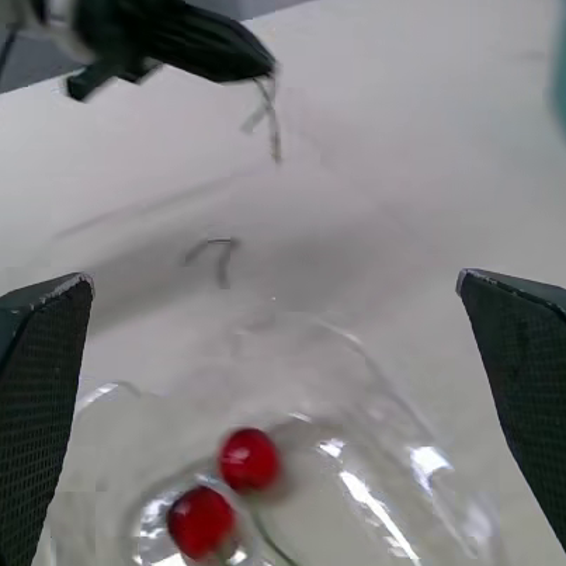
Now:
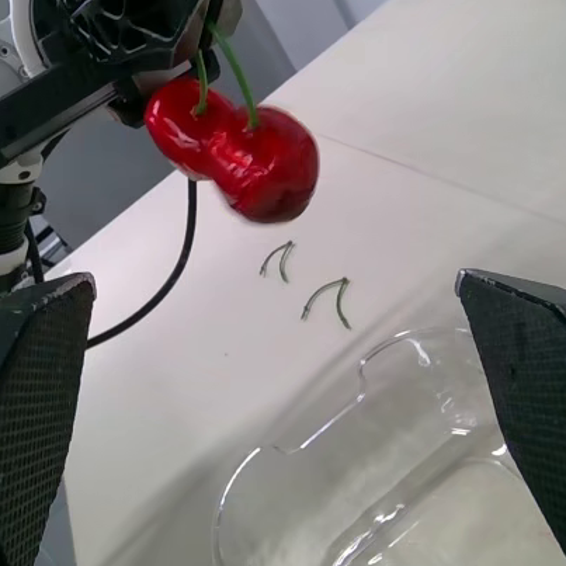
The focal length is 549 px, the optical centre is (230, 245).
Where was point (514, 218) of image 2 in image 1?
[407, 241]
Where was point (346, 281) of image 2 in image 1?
[234, 244]
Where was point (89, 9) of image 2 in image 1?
moved
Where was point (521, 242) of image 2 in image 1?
[407, 265]
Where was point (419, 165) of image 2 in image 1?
[340, 159]
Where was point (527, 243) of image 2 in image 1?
[411, 268]
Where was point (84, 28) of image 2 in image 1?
moved
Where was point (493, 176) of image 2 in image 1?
[402, 195]
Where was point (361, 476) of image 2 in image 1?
[199, 435]
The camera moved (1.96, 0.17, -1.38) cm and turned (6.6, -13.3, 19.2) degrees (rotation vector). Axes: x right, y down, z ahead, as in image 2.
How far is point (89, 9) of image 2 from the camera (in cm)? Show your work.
Same point in image 1: it moved, so can't triangulate
Depth ≈ 14.9 cm
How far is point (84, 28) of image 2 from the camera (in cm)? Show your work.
Same point in image 1: it moved, so can't triangulate
Depth ≈ 15.6 cm
